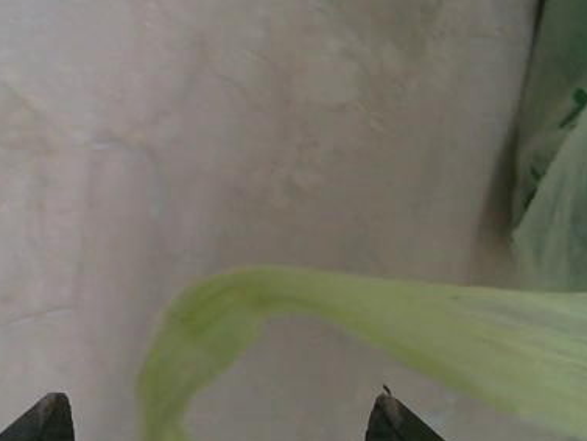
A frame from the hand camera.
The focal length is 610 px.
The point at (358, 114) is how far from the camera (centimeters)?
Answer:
18.3 cm
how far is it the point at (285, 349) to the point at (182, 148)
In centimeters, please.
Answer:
7.1 cm
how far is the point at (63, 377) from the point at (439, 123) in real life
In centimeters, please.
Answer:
13.5 cm
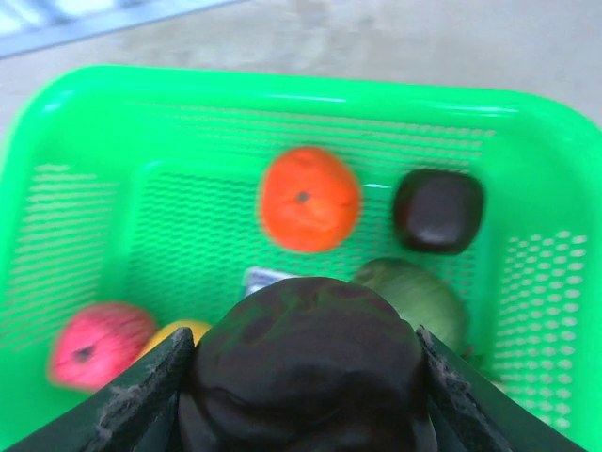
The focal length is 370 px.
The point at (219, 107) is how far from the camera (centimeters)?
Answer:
23.9 cm
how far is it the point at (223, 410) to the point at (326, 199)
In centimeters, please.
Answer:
17.6 cm
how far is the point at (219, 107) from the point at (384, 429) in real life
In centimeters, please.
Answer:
21.5 cm
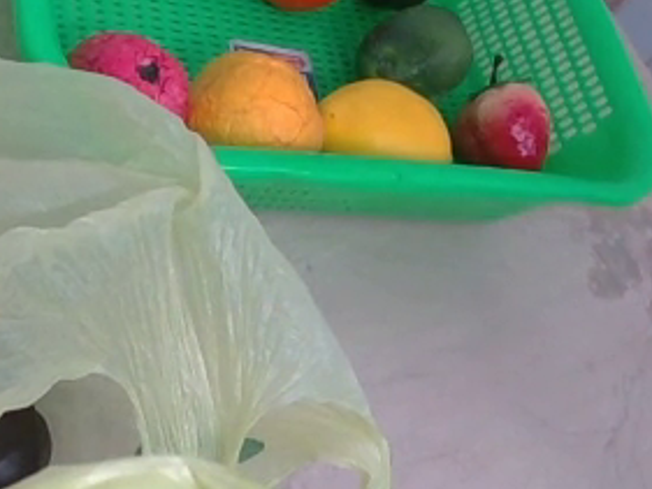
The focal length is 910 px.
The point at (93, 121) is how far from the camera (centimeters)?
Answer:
29.5 cm
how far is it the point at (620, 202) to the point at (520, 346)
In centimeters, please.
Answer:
10.3 cm
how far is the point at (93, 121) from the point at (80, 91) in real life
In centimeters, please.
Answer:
1.2 cm
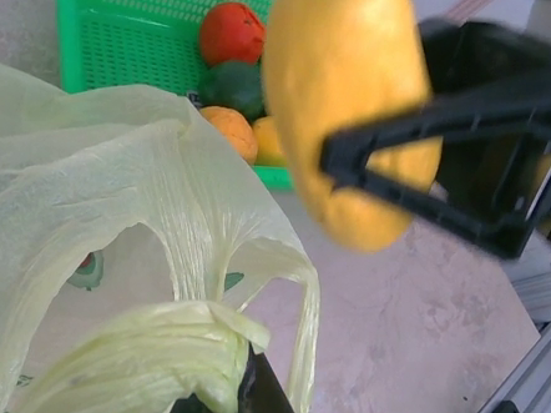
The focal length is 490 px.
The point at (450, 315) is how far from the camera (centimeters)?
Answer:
63.5 cm
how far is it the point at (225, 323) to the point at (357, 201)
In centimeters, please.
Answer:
9.5 cm
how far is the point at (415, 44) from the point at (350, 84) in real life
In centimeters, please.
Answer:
2.5 cm
